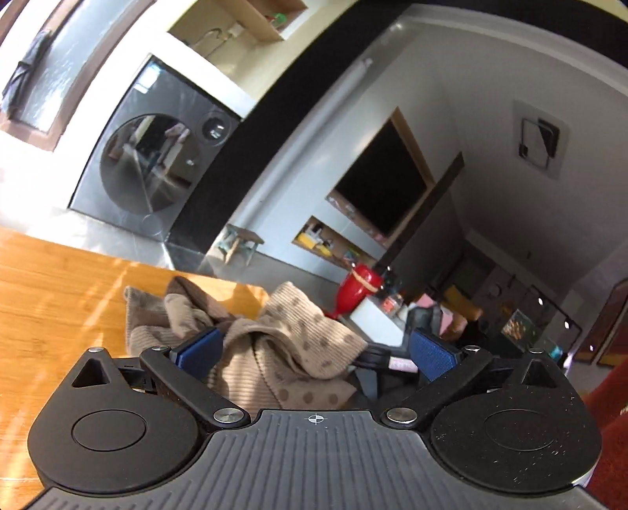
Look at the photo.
Looking through the camera, the spot at [421, 251] is about 4.54 m away.
The difference in camera distance, the spot at [452, 99] minus the spot at [79, 175], is 1.85 m.
The range from the camera to the spot at [295, 46] is 1.31 m.
Of the spot at [260, 196] and the spot at [528, 281], the lower depth value goes to the spot at [260, 196].
The distance from the camera to the spot at [229, 142] comes out to 1.45 m.
